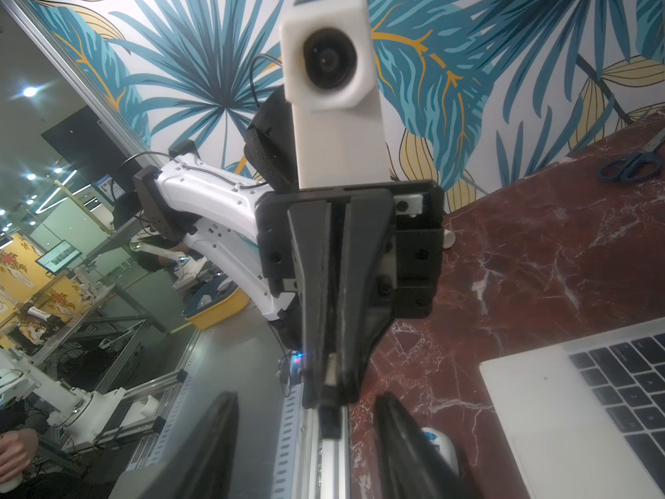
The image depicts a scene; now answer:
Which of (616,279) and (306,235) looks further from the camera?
(616,279)

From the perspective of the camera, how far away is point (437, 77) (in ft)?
1.922

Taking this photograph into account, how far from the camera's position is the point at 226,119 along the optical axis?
62.4 centimetres

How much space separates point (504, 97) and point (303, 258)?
2.234ft

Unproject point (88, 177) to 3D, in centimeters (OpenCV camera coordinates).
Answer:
(-70.7, -19.3, 73.5)

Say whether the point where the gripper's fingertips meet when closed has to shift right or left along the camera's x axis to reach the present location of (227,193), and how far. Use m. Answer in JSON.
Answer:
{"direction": "left", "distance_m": 0.112}

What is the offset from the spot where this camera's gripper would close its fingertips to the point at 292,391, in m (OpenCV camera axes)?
(-0.070, 0.206, 0.443)

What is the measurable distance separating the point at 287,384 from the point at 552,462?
0.404m

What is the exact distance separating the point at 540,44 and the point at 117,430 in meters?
1.293

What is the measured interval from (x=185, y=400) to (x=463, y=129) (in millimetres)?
905

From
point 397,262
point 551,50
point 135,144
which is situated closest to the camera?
point 397,262

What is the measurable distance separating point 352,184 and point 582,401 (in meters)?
0.355

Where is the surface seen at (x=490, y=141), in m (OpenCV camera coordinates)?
(0.341, -0.223, 0.655)

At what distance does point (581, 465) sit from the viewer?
0.963ft

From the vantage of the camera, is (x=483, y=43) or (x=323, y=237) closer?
(x=323, y=237)

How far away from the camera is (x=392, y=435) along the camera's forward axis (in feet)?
0.264

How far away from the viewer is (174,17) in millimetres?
519

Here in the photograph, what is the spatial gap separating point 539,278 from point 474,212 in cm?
21.1

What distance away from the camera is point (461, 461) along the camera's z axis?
345 mm

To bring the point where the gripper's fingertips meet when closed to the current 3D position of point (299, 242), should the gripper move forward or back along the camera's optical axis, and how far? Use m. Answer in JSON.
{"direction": "forward", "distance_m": 0.019}

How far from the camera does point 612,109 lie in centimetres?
62.7

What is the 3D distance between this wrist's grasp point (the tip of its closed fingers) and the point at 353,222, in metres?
0.067

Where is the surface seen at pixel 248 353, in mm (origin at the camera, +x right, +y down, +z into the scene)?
(-218, 247, 697)

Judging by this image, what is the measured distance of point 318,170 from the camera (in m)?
0.143

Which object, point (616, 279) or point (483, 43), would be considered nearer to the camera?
point (616, 279)

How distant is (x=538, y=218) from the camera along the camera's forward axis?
21.08 inches

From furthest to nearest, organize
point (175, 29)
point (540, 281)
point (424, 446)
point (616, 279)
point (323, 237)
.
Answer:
point (175, 29) → point (540, 281) → point (616, 279) → point (323, 237) → point (424, 446)
